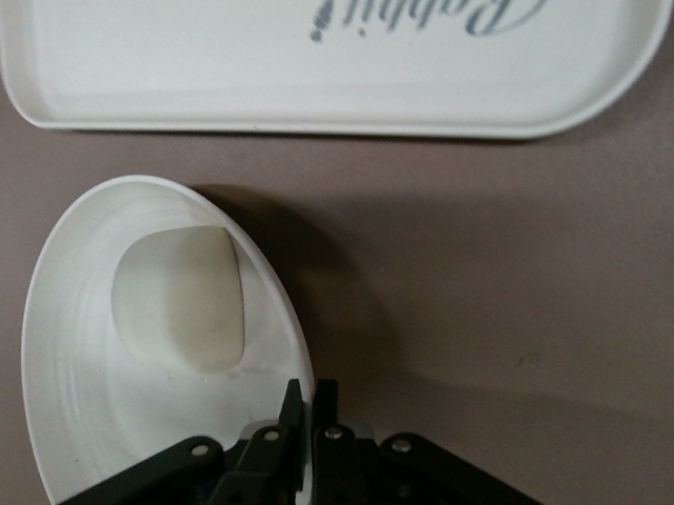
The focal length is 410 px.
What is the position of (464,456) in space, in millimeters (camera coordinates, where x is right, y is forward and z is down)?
(52, 168, 84)

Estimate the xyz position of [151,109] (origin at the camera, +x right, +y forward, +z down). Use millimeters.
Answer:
(-94, 201, -72)

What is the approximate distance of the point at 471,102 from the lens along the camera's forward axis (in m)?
0.143

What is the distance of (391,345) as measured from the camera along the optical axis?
17.4 cm

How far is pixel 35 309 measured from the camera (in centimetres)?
21.3

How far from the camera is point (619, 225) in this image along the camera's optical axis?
13.6 centimetres

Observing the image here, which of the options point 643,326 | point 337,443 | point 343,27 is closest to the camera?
point 337,443

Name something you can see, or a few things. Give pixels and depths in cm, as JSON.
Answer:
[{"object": "plate", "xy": [75, 369], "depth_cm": 21.9}, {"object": "bun", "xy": [179, 299], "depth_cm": 17.2}]

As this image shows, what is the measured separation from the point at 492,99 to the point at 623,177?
0.165 ft

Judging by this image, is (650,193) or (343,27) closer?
(650,193)

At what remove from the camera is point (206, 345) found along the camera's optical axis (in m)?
0.175

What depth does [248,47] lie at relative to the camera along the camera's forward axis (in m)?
0.175

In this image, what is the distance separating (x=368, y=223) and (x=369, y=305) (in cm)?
3.5

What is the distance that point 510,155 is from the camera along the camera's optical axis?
145mm

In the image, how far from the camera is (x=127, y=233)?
19.9 cm

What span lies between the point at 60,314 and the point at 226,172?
4.77 inches

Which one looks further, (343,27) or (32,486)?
(32,486)

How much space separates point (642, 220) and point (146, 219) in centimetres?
20.2
